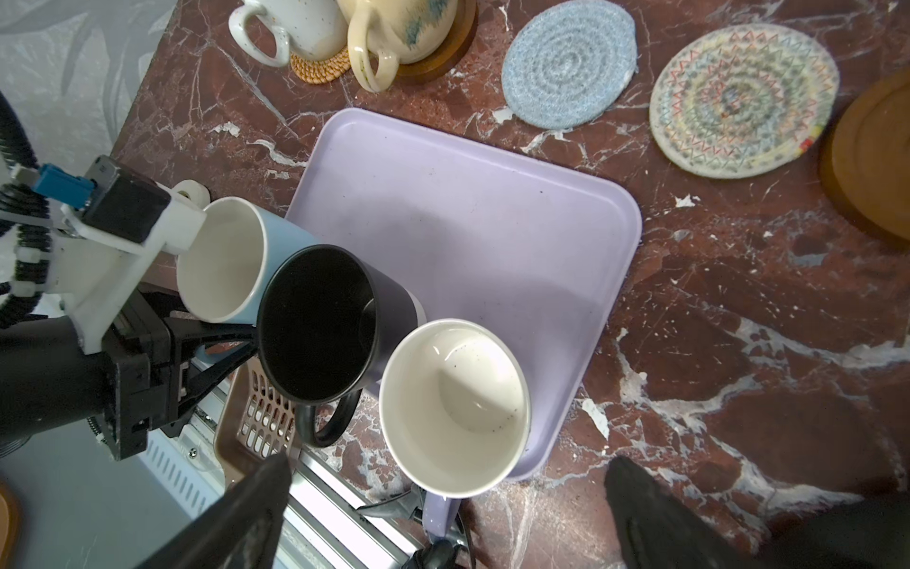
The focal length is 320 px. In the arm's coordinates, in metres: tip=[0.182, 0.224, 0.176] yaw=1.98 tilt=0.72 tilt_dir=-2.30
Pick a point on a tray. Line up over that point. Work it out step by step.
Tray: pixel (507, 238)
Spot straight below the gripper: (512, 394)
Error right in the picture ~ 0.001 m
Error up in the picture ~ 0.115 m
Picture right, in the arm's axes = (cos(yaw), sin(yaw)) = (cos(1.98), sin(1.98)) = (-0.398, 0.917)
Picture up, in the arm's axes = (-sin(yaw), cos(yaw)) = (-0.917, -0.398)
Move = error right * picture right + error up * picture up = 0.001 * (-0.398, 0.917) + 0.115 * (-0.917, -0.398) = (-0.106, -0.045) m
Goal = tip + move = (0.182, 0.224) + (-0.106, -0.045) = (0.076, 0.179) m
Distance to move = sqrt((-0.106)**2 + (-0.045)**2) = 0.115 m
Lined up before moving (within 0.02 m)? 0.115 >= 0.02, so no
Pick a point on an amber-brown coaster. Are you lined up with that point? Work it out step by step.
Amber-brown coaster: pixel (434, 66)
Spot straight below the gripper: (512, 394)
Error right in the picture ~ -0.059 m
Error up in the picture ~ 0.276 m
Picture right, in the arm's axes = (cos(yaw), sin(yaw)) = (cos(1.98), sin(1.98)) = (-0.398, 0.917)
Picture up, in the arm's axes = (-sin(yaw), cos(yaw)) = (-0.917, -0.398)
Move = error right * picture right + error up * picture up = -0.059 * (-0.398, 0.917) + 0.276 * (-0.917, -0.398) = (-0.230, -0.164) m
Goal = tip + move = (0.182, 0.224) + (-0.230, -0.164) = (-0.048, 0.060) m
Distance to move = sqrt((-0.230)**2 + (-0.164)**2) = 0.282 m
Lined up (within 0.02 m)? 0.282 >= 0.02, so no
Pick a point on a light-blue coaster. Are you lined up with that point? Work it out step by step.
Light-blue coaster: pixel (573, 52)
Spot straight below the gripper: (512, 394)
Error right in the picture ~ 0.061 m
Error up in the picture ~ 0.257 m
Picture right, in the arm's axes = (cos(yaw), sin(yaw)) = (cos(1.98), sin(1.98)) = (-0.398, 0.917)
Picture up, in the arm's axes = (-sin(yaw), cos(yaw)) = (-0.917, -0.398)
Move = error right * picture right + error up * picture up = 0.061 * (-0.398, 0.917) + 0.257 * (-0.917, -0.398) = (-0.260, -0.046) m
Goal = tip + move = (0.182, 0.224) + (-0.260, -0.046) = (-0.078, 0.178) m
Distance to move = sqrt((-0.260)**2 + (-0.046)**2) = 0.264 m
Lined up (within 0.02 m)? 0.264 >= 0.02, so no
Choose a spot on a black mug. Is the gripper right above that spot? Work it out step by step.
Black mug: pixel (336, 318)
Spot straight below the gripper: (512, 394)
Error right in the picture ~ -0.134 m
Error up in the picture ~ 0.055 m
Picture right, in the arm's axes = (cos(yaw), sin(yaw)) = (cos(1.98), sin(1.98)) = (-0.398, 0.917)
Picture up, in the arm's axes = (-sin(yaw), cos(yaw)) = (-0.917, -0.398)
Move = error right * picture right + error up * picture up = -0.134 * (-0.398, 0.917) + 0.055 * (-0.917, -0.398) = (0.003, -0.145) m
Goal = tip + move = (0.182, 0.224) + (0.003, -0.145) = (0.185, 0.079) m
Distance to move = sqrt(0.003**2 + (-0.145)**2) = 0.145 m
Lined up (within 0.02 m)? 0.145 >= 0.02, so no
